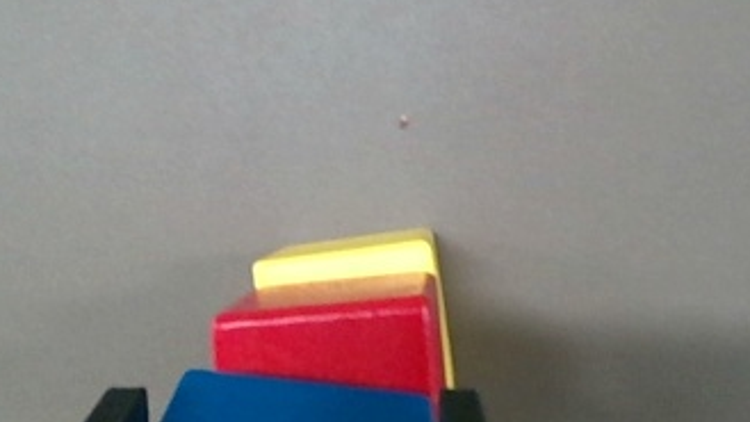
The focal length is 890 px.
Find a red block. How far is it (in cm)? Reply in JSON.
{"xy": [361, 331], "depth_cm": 19.1}
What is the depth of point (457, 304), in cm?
28.9
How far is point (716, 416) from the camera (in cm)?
27.8
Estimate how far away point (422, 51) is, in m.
0.295
